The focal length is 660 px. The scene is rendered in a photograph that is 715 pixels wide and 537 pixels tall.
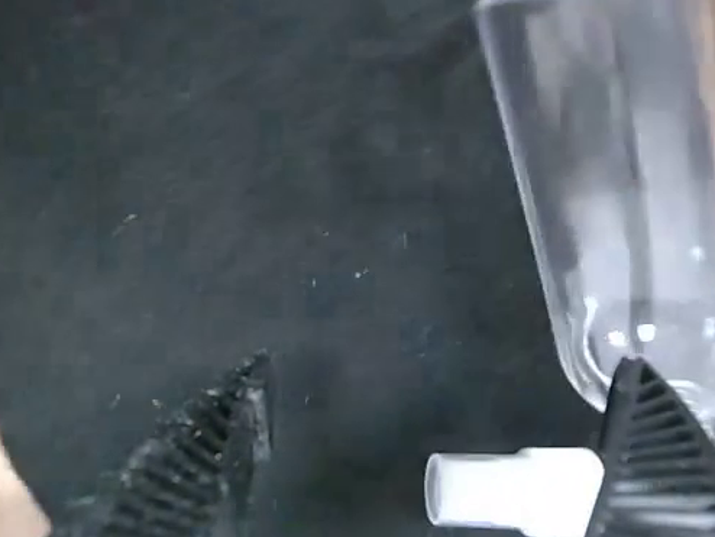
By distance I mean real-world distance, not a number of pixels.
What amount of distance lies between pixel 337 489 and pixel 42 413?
77 mm

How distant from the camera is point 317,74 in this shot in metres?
0.141

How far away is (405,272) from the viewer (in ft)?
0.522

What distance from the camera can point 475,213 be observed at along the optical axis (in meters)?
0.158

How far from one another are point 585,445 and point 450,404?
1.71 inches

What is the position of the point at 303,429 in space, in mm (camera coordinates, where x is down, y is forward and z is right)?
(41, 167, -14)

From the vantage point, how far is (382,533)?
0.599 ft

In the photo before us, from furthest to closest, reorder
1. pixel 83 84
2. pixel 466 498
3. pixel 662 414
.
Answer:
pixel 466 498 > pixel 83 84 > pixel 662 414

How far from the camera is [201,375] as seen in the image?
6.19 inches

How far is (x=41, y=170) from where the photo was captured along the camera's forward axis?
0.137m

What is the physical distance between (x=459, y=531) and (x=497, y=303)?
0.230 ft

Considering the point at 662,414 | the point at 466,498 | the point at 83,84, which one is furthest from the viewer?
the point at 466,498

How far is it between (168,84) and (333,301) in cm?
6.1

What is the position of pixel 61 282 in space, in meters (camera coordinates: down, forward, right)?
(0.003, 0.144, -0.065)

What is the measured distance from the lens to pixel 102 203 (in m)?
0.141

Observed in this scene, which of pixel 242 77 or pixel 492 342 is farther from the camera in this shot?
pixel 492 342

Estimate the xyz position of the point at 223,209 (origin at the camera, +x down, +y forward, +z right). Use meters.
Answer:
(-0.013, 0.146, -0.030)

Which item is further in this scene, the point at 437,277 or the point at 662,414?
the point at 437,277

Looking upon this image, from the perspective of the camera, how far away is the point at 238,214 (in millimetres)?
147

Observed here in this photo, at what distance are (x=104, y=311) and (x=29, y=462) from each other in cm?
4.3

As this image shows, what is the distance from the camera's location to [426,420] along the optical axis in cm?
17.3
